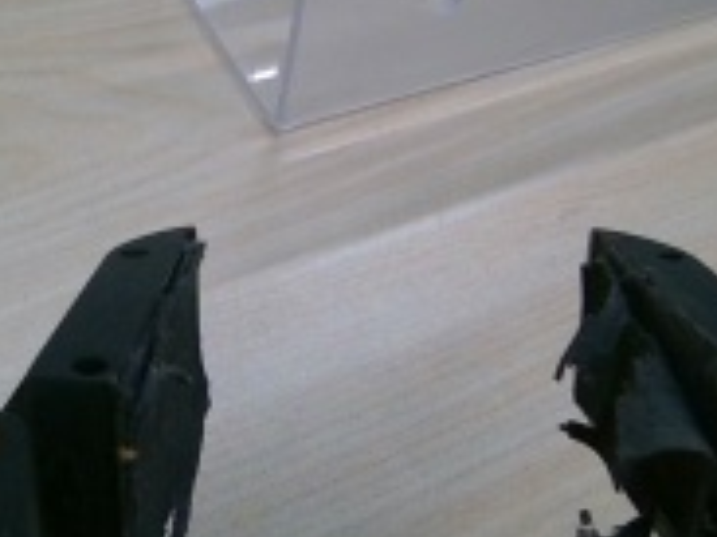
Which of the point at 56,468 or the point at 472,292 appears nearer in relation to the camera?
the point at 56,468

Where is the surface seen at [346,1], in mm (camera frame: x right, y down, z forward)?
(-2, -53, 169)

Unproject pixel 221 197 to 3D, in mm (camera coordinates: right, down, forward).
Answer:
(-29, -15, 178)

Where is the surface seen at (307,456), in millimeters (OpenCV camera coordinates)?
(-9, 33, 149)

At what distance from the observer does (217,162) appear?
18.4cm

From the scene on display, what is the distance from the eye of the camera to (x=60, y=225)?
0.166m

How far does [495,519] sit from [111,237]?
9.0cm

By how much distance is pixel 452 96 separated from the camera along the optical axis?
210 millimetres

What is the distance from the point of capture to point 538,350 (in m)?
0.171

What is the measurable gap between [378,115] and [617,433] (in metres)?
0.124

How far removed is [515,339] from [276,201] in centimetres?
5.7

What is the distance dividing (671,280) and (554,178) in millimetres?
112

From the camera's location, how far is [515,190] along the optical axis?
0.641 feet

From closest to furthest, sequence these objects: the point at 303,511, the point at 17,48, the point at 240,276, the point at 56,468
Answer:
the point at 56,468 → the point at 303,511 → the point at 240,276 → the point at 17,48

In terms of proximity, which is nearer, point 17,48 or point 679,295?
point 679,295

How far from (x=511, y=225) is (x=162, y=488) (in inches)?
4.86

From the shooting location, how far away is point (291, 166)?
0.187m

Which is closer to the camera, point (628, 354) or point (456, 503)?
point (628, 354)

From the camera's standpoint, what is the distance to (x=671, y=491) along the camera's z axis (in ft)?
0.272

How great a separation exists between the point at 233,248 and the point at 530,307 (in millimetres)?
62

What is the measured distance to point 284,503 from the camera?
0.469ft

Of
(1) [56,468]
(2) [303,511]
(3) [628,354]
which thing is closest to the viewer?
(1) [56,468]

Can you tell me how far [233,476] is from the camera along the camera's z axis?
144 mm
